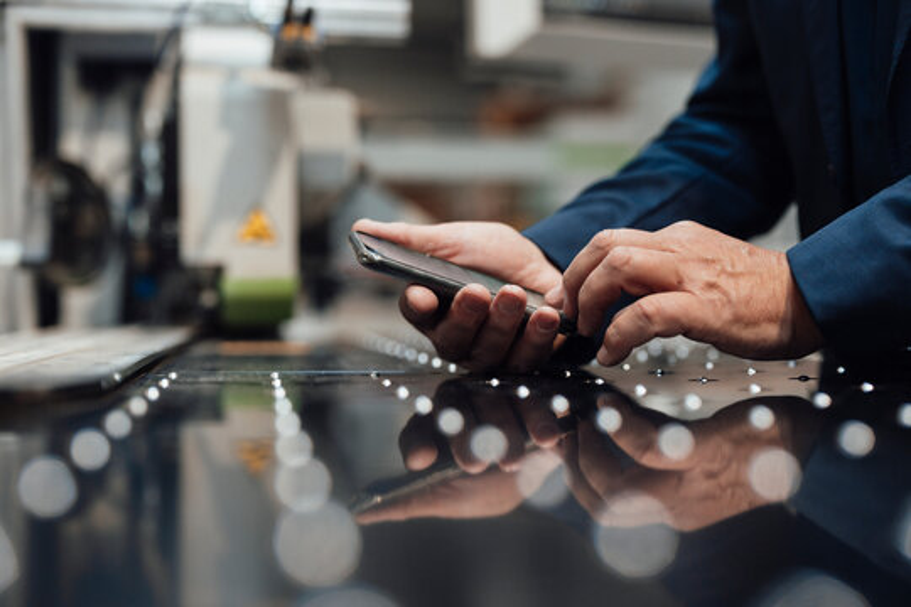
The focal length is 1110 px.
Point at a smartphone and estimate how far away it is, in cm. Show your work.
Pixel: (434, 272)
Endpoints: (348, 238), (574, 322)
Span in pixels = √((574 − 348)² + (322 − 238)²) = 241 px
Actual span ≈ 14.0 cm
Distance from the camera = focal length × actual span ÷ span in pixels = 1110 × 14.0 ÷ 241 = 64.5 cm
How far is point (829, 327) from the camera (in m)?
0.615
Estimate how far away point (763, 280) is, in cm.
62.8
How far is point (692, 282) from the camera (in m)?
0.623
